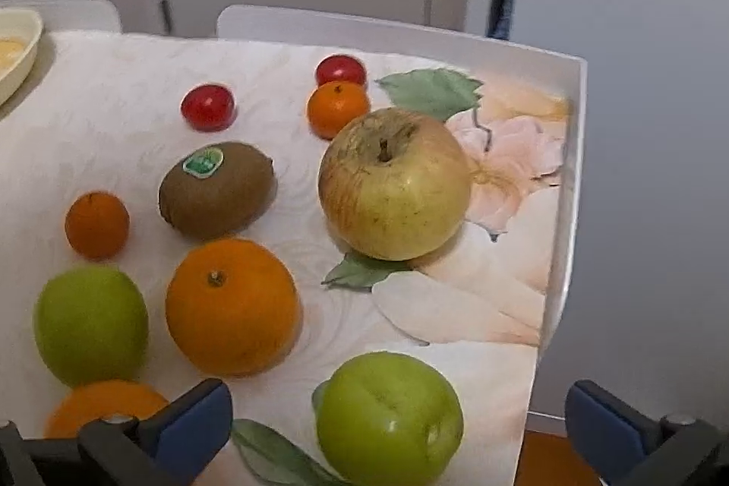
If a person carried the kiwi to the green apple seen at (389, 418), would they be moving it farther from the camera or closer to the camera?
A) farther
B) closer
B
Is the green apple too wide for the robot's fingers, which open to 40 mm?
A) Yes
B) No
A
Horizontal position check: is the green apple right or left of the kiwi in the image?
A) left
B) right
B
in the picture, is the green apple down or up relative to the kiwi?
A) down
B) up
A
